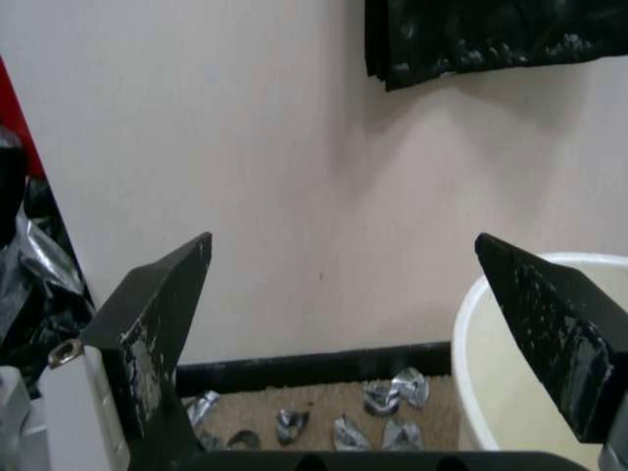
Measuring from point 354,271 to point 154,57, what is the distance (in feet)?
1.115

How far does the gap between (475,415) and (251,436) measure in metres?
0.390

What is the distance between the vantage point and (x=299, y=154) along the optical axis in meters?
0.422

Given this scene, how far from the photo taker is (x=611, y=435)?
72 millimetres

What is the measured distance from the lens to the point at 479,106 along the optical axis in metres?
0.400

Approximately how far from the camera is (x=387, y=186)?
43.7cm

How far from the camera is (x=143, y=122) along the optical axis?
0.408m

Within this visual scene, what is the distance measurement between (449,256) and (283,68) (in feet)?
1.018

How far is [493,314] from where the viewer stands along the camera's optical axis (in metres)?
0.290

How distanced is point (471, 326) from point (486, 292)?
3.7cm

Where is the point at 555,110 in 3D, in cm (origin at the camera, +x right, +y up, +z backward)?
(30.8, 11.9, -40.1)

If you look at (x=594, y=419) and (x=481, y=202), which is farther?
(x=481, y=202)

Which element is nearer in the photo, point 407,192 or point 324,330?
point 407,192

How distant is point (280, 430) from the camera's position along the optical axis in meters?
0.497

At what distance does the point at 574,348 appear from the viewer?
0.259 ft

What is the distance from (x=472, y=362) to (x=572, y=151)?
0.310m

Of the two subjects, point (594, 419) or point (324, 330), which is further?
point (324, 330)

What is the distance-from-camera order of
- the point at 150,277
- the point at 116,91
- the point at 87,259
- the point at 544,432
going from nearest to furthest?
the point at 150,277 → the point at 544,432 → the point at 116,91 → the point at 87,259

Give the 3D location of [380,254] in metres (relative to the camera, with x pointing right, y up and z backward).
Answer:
(0.100, -0.021, -0.475)

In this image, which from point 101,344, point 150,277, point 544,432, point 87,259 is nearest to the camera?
point 101,344

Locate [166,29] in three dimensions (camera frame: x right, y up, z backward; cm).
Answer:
(-17.1, 18.0, -37.1)

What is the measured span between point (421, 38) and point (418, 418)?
40.9 cm

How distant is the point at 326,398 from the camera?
534mm
